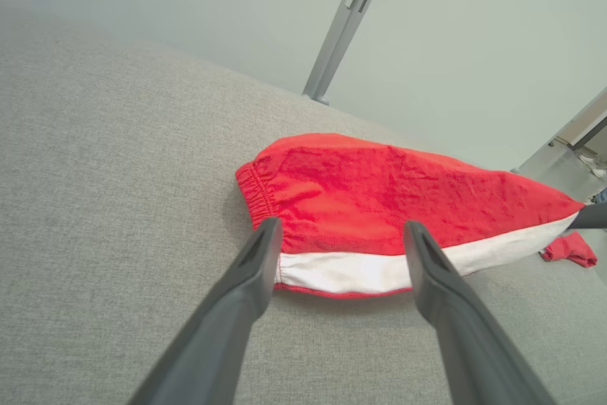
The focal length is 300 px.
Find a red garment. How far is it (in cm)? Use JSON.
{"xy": [344, 186], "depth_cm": 27.7}
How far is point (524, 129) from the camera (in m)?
1.013
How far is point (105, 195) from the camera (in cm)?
22.1
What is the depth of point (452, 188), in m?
0.276
